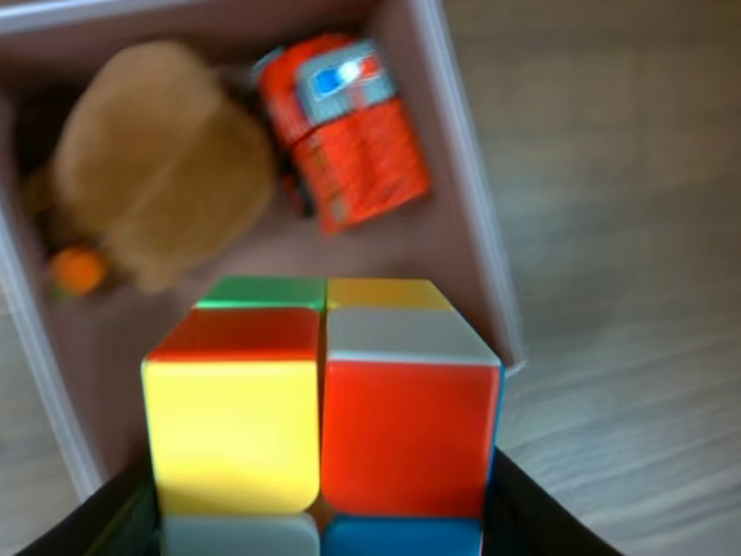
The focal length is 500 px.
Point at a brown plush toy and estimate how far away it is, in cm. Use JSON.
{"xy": [162, 179], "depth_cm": 20.0}
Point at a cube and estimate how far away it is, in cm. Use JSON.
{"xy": [230, 380], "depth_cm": 7.2}
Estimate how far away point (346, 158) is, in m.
0.226
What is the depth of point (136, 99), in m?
0.197
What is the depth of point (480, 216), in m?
0.230
